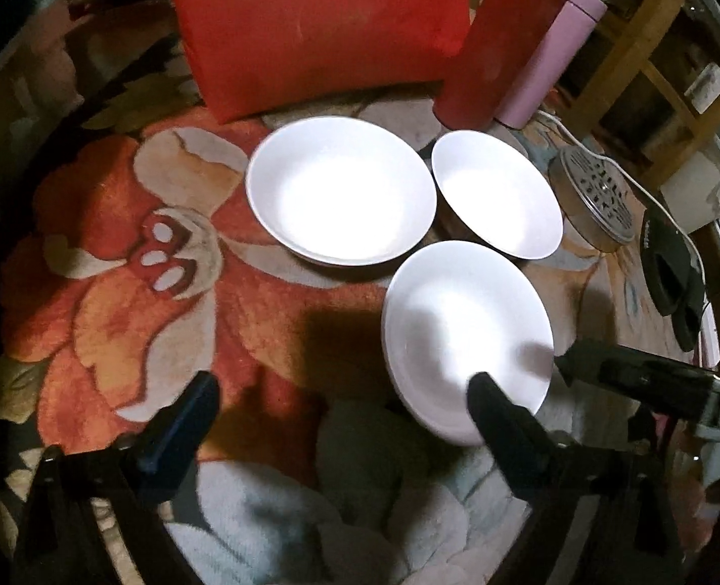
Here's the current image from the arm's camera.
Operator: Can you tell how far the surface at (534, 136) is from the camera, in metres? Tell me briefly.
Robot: It's 0.330 meters away.
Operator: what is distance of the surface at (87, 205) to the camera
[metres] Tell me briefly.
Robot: 0.171 meters or so.
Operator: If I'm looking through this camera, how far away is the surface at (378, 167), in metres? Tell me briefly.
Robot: It's 0.193 meters away.
